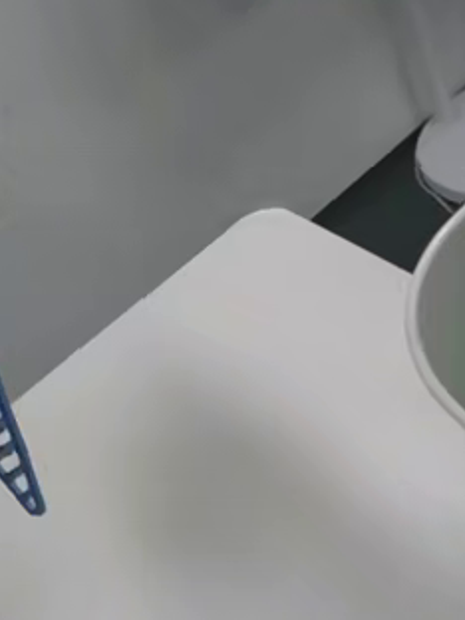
camera range to the point at (462, 185) (feet) = 6.1
the point at (416, 86) distance from viewpoint (feet) = 6.9
farther of the point at (247, 128) and the point at (326, 436) = point at (247, 128)
